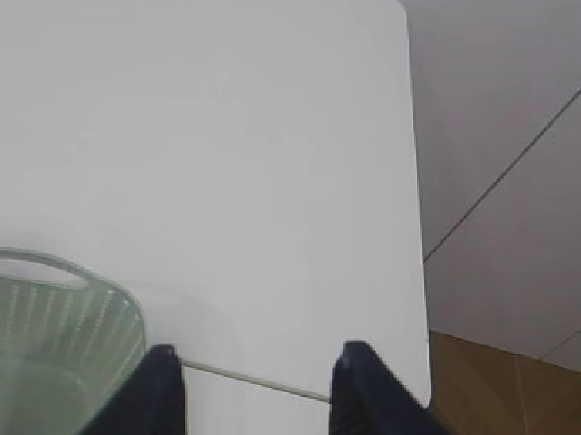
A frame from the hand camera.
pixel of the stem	not in view
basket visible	yes
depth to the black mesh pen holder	not in view
